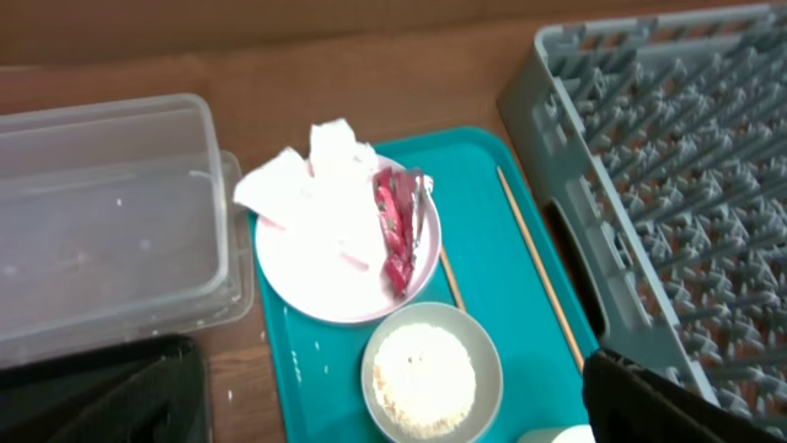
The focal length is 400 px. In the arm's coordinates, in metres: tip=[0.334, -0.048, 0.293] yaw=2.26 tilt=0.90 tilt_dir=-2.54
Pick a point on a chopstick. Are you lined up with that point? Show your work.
Chopstick: pixel (509, 195)
Spot straight below the gripper: (357, 396)
Error right in the picture ≈ 0.165 m
Error up in the picture ≈ 0.214 m
Picture right, in the arm's axes = (cos(yaw), sin(yaw)) = (cos(2.26), sin(2.26)) = (-0.636, 0.772)
Picture up, in the arm's axes = (-sin(yaw), cos(yaw)) = (-0.772, -0.636)
Move = error right · picture right + error up · picture up = 0.165 · (-0.636, 0.772) + 0.214 · (-0.772, -0.636) = (-0.270, -0.009) m
Target = tip + move = (0.334, -0.048) + (-0.270, -0.009) = (0.064, -0.057) m
Distance to move = √((-0.270)² + (-0.009)²) = 0.270 m
Lined up (within 0.02 m)? 0.270 ≥ 0.02, so no
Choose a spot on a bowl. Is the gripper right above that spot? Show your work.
Bowl: pixel (435, 314)
Spot straight below the gripper: (357, 396)
Error right in the picture ≈ 0.069 m
Error up in the picture ≈ 0.070 m
Picture right, in the arm's axes = (cos(yaw), sin(yaw)) = (cos(2.26), sin(2.26)) = (-0.636, 0.772)
Picture up, in the arm's axes = (-sin(yaw), cos(yaw)) = (-0.772, -0.636)
Move = error right · picture right + error up · picture up = 0.069 · (-0.636, 0.772) + 0.070 · (-0.772, -0.636) = (-0.098, 0.009) m
Target = tip + move = (0.334, -0.048) + (-0.098, 0.009) = (0.236, -0.039) m
Distance to move = √((-0.098)² + 0.009²) = 0.098 m
Lined up (within 0.02 m)? 0.098 ≥ 0.02, so no
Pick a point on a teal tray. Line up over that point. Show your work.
Teal tray: pixel (460, 154)
Spot straight below the gripper: (357, 396)
Error right in the picture ≈ 0.111 m
Error up in the picture ≈ 0.266 m
Picture right, in the arm's axes = (cos(yaw), sin(yaw)) = (cos(2.26), sin(2.26)) = (-0.636, 0.772)
Picture up, in the arm's axes = (-sin(yaw), cos(yaw)) = (-0.772, -0.636)
Move = error right · picture right + error up · picture up = 0.111 · (-0.636, 0.772) + 0.266 · (-0.772, -0.636) = (-0.276, -0.083) m
Target = tip + move = (0.334, -0.048) + (-0.276, -0.083) = (0.058, -0.131) m
Distance to move = √((-0.276)² + (-0.083)²) = 0.288 m
Lined up already (within 0.02 m)? 0.288 ≥ 0.02, so no
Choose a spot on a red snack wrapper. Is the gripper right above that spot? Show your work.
Red snack wrapper: pixel (400, 190)
Spot straight below the gripper: (357, 396)
Error right in the picture ≈ 0.034 m
Error up in the picture ≈ 0.196 m
Picture right, in the arm's axes = (cos(yaw), sin(yaw)) = (cos(2.26), sin(2.26)) = (-0.636, 0.772)
Picture up, in the arm's axes = (-sin(yaw), cos(yaw)) = (-0.772, -0.636)
Move = error right · picture right + error up · picture up = 0.034 · (-0.636, 0.772) + 0.196 · (-0.772, -0.636) = (-0.173, -0.098) m
Target = tip + move = (0.334, -0.048) + (-0.173, -0.098) = (0.161, -0.146) m
Distance to move = √((-0.173)² + (-0.098)²) = 0.199 m
Lined up (within 0.02 m)? 0.199 ≥ 0.02, so no
